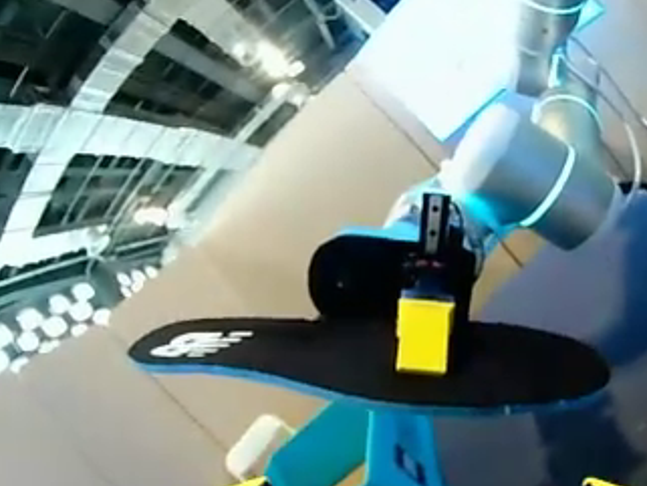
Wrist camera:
Distance of the insole at (x=375, y=363) from the lens?
Answer: approx. 0.18 m
depth check: the point at (x=377, y=372) vs the point at (x=367, y=57), which is farther
Answer: the point at (x=367, y=57)
The point at (x=115, y=353) and the insole at (x=375, y=363): distance?
Answer: approx. 2.44 m
What's the 3D distance the point at (x=367, y=57) to the point at (x=210, y=111)?
Answer: approx. 5.28 m
Give the range difference of the point at (x=232, y=134) relative to the point at (x=341, y=424).
Answer: approx. 6.34 m
How far into the scene is the point at (x=91, y=458), counting from the camera?
Answer: approx. 1.57 m
In terms of distance from the camera, does the point at (x=210, y=111) exceed the point at (x=115, y=353)? Return a boolean.
Answer: true
